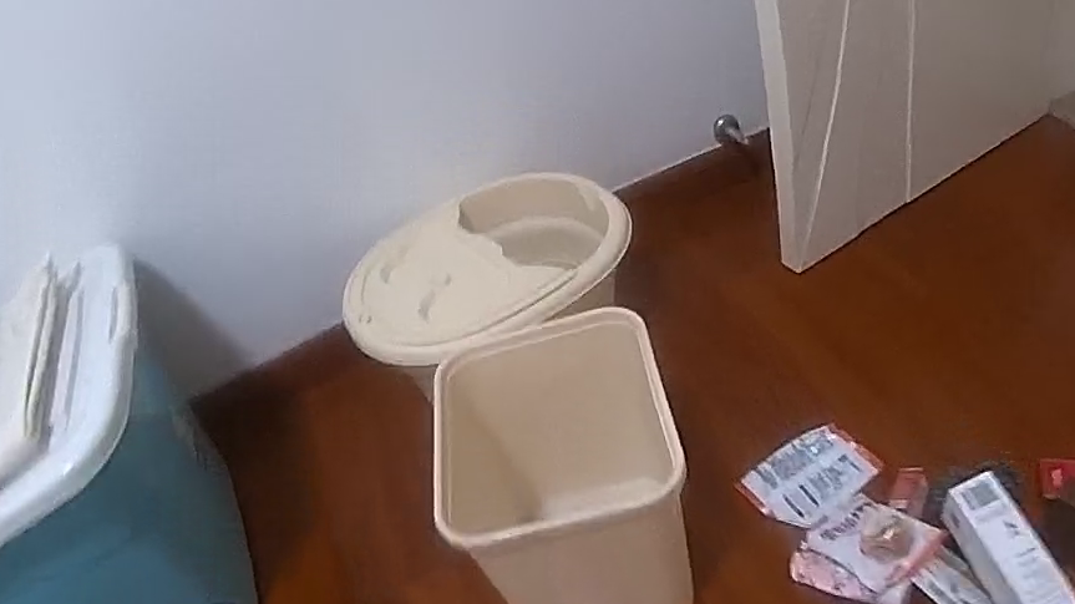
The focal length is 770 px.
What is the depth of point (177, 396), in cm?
90.2
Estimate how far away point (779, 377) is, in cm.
95.6
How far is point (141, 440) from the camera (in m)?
0.691
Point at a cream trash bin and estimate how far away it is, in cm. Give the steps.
Pixel: (446, 297)
Edge pixels: (354, 338), (623, 205)
Size in the image = √((623 − 354)² + (338 − 205)²) = 300 px
Real size ≈ 36.7 cm
Depth = focal length × real size ÷ size in the image = 770 × 36.7 ÷ 300 = 94.2 cm
